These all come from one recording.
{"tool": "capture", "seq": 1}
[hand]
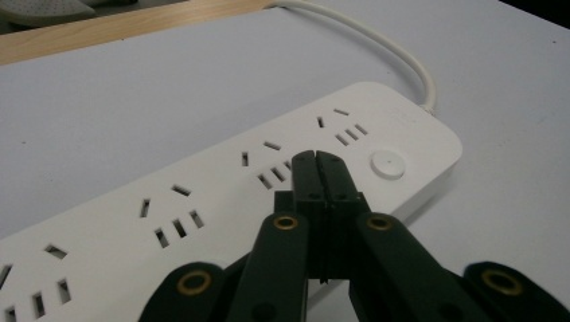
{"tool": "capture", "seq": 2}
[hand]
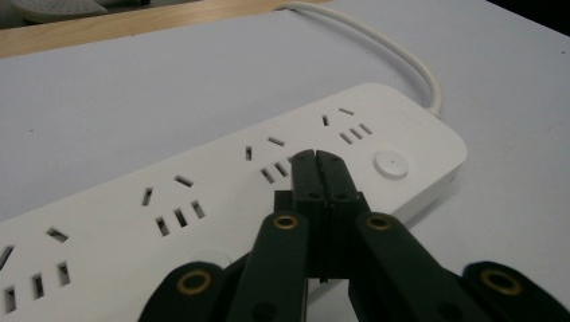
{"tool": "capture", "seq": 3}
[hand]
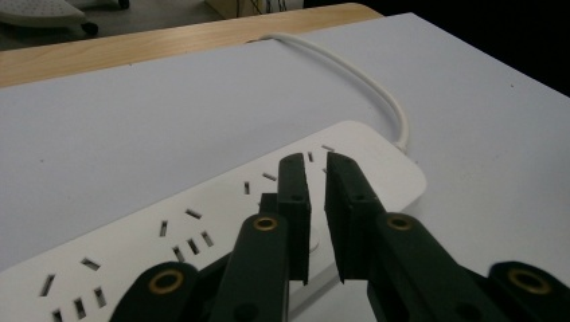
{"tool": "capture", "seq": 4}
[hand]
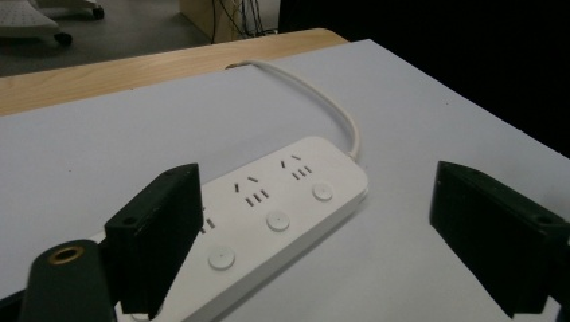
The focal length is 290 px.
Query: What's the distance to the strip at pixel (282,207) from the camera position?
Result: 19.5 cm
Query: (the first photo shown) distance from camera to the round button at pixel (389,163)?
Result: 12.4 cm
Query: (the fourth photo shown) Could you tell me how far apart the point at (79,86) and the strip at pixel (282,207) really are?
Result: 27.3 cm
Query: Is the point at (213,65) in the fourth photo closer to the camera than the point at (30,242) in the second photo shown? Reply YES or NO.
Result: NO
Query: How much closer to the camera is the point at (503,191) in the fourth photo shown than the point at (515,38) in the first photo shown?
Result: 20.4 cm
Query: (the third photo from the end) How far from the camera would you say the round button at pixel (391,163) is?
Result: 12.4 cm
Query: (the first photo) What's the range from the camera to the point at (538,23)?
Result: 30.4 cm
